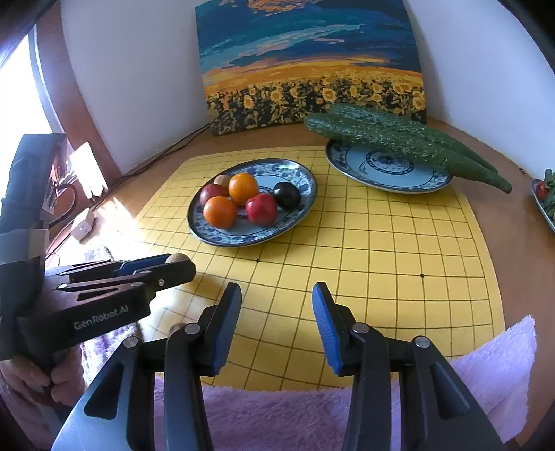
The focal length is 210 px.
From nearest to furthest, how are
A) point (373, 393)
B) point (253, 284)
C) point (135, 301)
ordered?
point (373, 393)
point (135, 301)
point (253, 284)

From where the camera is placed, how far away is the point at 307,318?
0.467ft

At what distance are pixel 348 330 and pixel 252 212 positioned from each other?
0.141m

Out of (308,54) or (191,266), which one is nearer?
(191,266)

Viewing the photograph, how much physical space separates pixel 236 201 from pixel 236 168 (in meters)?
0.081

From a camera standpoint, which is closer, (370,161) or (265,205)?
(265,205)

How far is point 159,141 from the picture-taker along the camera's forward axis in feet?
1.569

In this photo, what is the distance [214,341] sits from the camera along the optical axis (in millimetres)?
72

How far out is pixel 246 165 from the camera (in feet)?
0.916

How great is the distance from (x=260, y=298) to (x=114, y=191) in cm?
48.7

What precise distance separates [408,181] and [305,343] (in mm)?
204

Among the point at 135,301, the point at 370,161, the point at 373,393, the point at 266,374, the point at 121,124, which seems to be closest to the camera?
the point at 373,393

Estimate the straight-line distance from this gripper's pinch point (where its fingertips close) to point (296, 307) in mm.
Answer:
31

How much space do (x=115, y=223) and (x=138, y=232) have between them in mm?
100

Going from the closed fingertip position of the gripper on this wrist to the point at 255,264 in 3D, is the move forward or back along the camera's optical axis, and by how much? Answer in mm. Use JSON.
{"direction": "forward", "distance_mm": 55}

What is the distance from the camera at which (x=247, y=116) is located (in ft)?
1.360

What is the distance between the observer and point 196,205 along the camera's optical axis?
241 millimetres

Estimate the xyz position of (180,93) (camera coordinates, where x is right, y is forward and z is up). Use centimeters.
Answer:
(-25.4, 42.6, 36.2)

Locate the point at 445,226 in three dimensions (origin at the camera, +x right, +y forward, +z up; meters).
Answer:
(0.167, 0.165, 0.006)

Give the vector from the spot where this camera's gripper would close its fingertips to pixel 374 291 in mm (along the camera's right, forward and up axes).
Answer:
(71, 16, -8)

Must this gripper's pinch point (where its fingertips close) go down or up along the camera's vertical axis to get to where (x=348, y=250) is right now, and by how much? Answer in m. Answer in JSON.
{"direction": "up", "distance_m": 0.021}

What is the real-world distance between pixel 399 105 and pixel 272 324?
17.99 inches

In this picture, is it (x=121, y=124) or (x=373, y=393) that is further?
(x=121, y=124)

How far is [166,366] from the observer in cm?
5.3

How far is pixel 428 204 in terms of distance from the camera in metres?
0.189

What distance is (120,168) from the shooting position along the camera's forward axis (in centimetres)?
46.1

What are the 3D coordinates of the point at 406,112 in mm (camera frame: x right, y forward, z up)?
(267, 336, 251)
